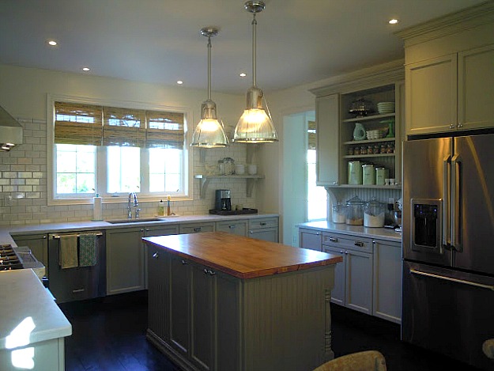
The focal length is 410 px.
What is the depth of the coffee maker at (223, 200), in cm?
591.0
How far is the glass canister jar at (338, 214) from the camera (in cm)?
491.8
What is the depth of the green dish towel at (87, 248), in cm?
437.1
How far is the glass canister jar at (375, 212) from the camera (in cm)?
450.8
